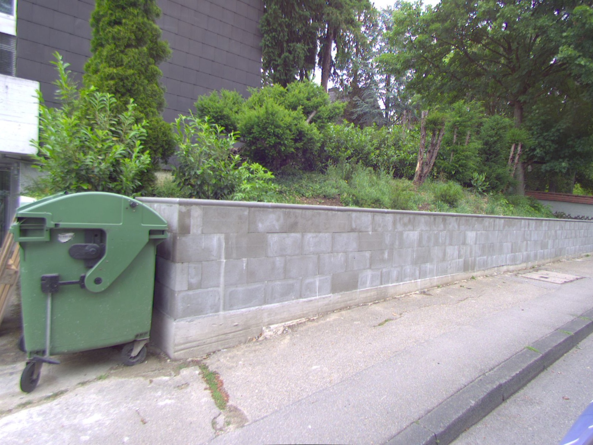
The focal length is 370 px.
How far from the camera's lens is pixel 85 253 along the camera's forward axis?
2.79 m

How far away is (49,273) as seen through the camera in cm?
271

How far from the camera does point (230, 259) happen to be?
3.69 meters

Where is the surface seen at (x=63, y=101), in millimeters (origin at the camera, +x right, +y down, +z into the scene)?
(-2691, -1353, 4335)

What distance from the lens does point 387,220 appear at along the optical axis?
5241 millimetres

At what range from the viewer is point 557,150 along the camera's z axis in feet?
54.2

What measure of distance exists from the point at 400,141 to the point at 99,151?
9.11 meters

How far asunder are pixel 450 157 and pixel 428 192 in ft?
10.8

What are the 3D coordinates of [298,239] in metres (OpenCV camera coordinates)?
(0.03, 0.19, 4.22)

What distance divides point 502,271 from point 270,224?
6111 mm

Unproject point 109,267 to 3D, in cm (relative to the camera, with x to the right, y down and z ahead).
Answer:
(-145, 34, 292)

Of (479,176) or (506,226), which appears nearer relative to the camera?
(506,226)

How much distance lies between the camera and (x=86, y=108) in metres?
4.84

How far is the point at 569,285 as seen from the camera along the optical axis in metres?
6.75

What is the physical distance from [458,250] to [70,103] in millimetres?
6263

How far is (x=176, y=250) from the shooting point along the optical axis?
3.38m

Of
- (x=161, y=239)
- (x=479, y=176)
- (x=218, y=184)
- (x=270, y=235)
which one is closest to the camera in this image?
(x=161, y=239)

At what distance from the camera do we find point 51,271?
2748mm

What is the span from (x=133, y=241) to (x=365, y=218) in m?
2.96

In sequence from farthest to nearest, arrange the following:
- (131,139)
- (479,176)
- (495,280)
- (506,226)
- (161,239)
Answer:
(479,176), (506,226), (495,280), (131,139), (161,239)

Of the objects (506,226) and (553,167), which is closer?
(506,226)

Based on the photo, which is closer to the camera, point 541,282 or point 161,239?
point 161,239

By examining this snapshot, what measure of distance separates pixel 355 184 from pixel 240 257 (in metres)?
4.80
